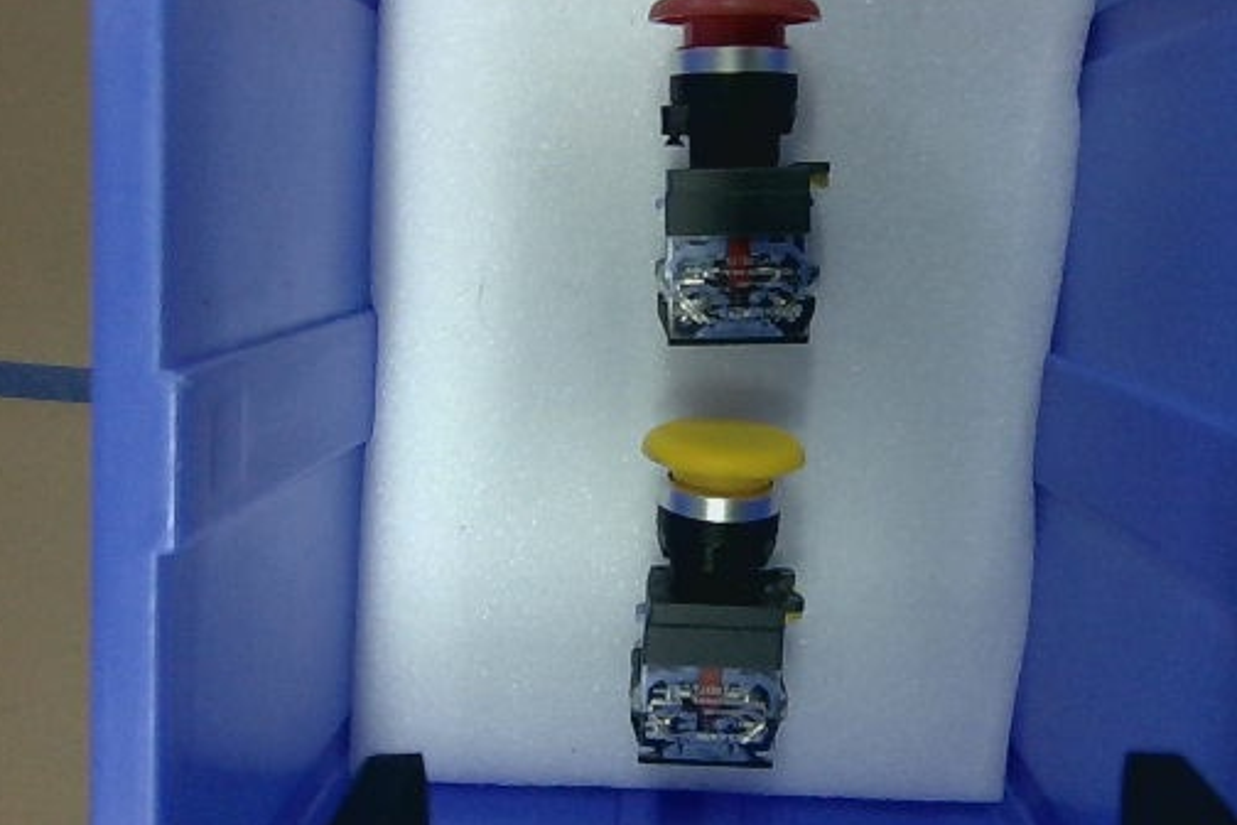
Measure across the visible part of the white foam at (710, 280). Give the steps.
Real size ~ 16.9 cm
Opposite edges: (375, 268), (1055, 294)
Size in pixels = sqrt((1055 - 375)**2 + (294 - 268)**2) = 680 px
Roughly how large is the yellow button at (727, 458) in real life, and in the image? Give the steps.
Real size ~ 3.6 cm
Opposite edges: (646, 454), (802, 462)
Size in pixels = sqrt((802 - 646)**2 + (462 - 454)**2) = 156 px
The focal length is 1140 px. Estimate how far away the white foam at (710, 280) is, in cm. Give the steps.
Distance = focal length * real size / size in pixels = 1140 * 16.9 / 680 = 28.3 cm
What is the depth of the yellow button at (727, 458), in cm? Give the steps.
Distance = focal length * real size / size in pixels = 1140 * 3.6 / 156 = 26.3 cm
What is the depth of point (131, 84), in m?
0.172
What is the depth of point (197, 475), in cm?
18.9
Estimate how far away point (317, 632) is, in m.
0.263
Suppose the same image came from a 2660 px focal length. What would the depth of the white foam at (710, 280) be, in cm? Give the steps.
Distance = focal length * real size / size in pixels = 2660 * 16.9 / 680 = 66.1 cm
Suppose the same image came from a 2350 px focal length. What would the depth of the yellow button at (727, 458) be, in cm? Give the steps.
Distance = focal length * real size / size in pixels = 2350 * 3.6 / 156 = 54.2 cm
